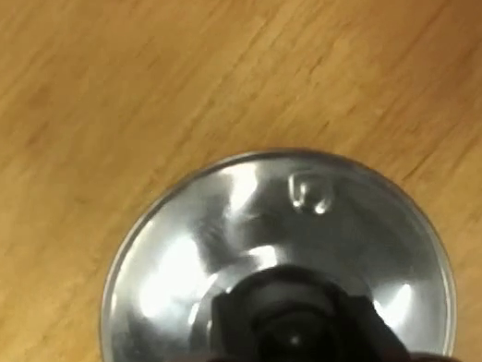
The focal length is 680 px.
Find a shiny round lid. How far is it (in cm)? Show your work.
Position in the image: (282, 206)
Edge pixels: (109, 275), (440, 244)
Size in pixels = sqrt((440 - 109)^2 + (275 - 244)^2) = 332 px
True size ≈ 8.8 cm
Depth = focal length * true size / size in pixels = 680 * 8.8 / 332 = 18.0 cm
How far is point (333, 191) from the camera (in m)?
0.17
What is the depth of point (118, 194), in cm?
22.8
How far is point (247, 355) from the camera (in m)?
0.14
